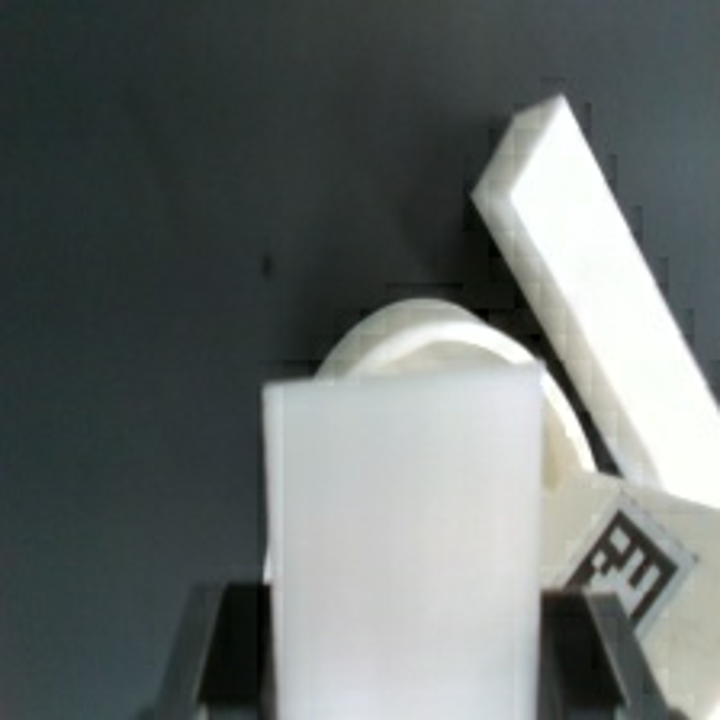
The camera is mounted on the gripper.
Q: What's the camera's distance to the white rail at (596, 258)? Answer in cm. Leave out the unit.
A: 14.4
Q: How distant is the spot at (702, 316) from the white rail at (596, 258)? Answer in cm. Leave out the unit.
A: 6.8
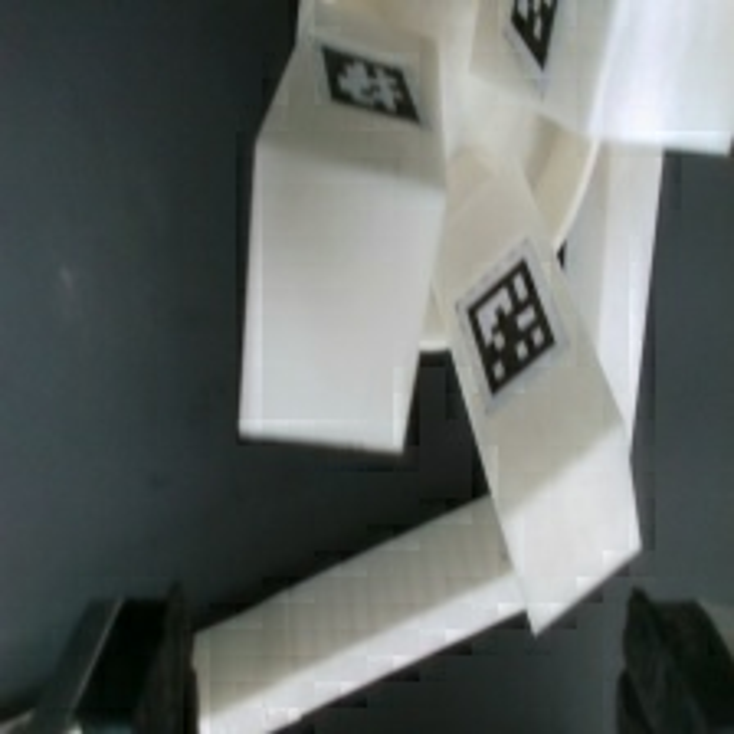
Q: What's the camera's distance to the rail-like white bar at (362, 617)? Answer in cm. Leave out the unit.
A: 26.3
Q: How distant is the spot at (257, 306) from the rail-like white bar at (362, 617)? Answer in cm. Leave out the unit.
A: 18.5
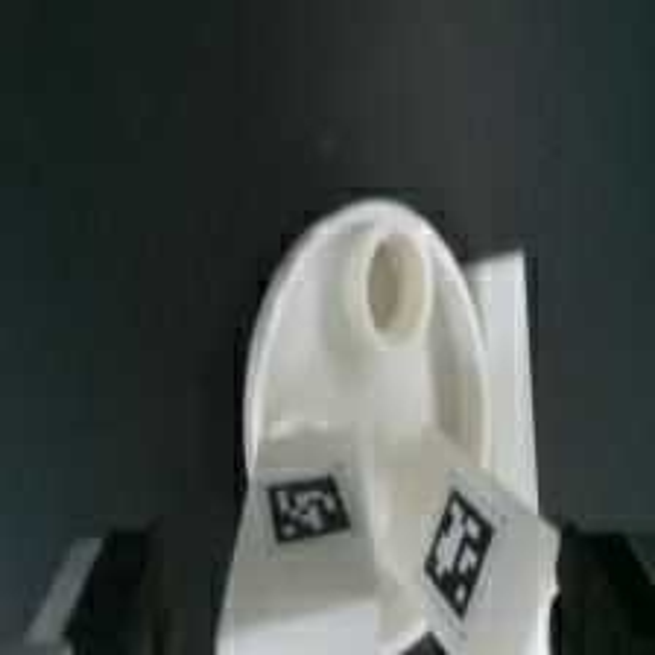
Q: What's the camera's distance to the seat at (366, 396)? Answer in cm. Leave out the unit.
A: 20.9
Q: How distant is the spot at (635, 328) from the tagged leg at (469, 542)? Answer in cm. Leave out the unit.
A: 15.9
